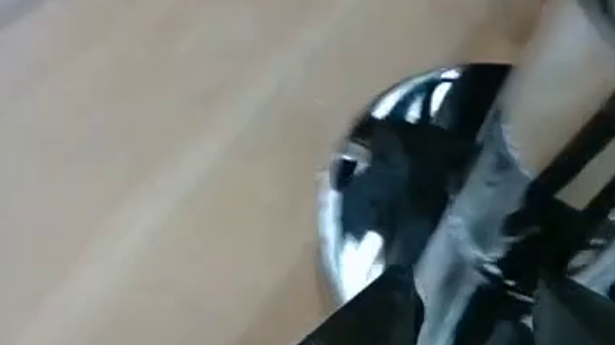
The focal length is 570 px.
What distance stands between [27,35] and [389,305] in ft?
0.384

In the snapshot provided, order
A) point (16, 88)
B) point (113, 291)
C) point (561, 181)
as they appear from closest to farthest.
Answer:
point (561, 181) → point (113, 291) → point (16, 88)

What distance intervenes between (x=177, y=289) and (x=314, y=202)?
34mm

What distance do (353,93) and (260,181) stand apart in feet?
0.115

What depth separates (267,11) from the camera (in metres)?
0.161

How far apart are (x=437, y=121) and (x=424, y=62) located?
0.028 metres

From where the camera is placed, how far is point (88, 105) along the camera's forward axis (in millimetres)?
141

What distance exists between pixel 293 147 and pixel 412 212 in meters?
0.033

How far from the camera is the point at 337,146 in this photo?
0.138 meters

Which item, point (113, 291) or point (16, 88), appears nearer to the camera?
point (113, 291)

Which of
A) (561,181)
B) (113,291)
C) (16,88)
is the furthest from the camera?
(16,88)

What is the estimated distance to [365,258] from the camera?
116mm

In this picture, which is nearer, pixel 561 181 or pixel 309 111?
pixel 561 181

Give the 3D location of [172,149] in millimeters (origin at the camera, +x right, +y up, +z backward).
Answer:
(-30, 5, -135)

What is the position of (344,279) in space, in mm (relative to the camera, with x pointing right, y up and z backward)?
(8, -22, -115)

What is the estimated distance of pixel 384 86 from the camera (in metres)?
0.148

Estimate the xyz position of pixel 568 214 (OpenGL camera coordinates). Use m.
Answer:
(0.048, -0.008, -0.099)

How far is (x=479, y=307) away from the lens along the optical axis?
0.362ft

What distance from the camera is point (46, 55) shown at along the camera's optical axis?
0.148 m

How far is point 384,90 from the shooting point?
0.148 m

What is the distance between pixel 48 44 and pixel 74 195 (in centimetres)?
4.4

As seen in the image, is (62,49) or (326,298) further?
(62,49)

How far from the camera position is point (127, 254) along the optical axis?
0.120 meters
